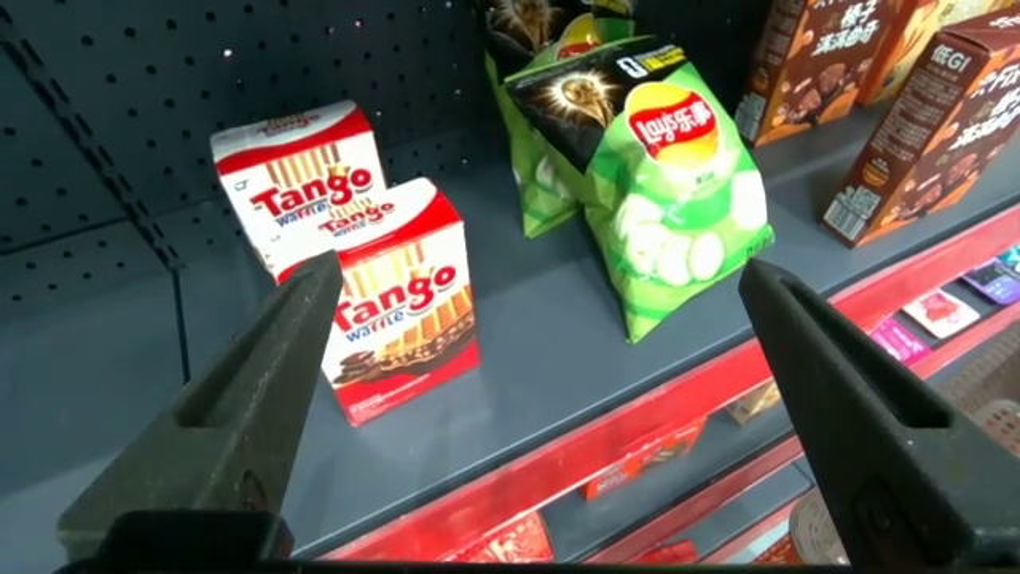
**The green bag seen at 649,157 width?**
The width across the green bag seen at 649,157 works out to 12.2 cm.

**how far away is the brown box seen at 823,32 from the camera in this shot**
The brown box seen at 823,32 appears at a camera distance of 46.3 cm.

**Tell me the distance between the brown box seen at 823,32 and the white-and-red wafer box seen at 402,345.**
The brown box seen at 823,32 and the white-and-red wafer box seen at 402,345 sit about 46.2 cm from each other.

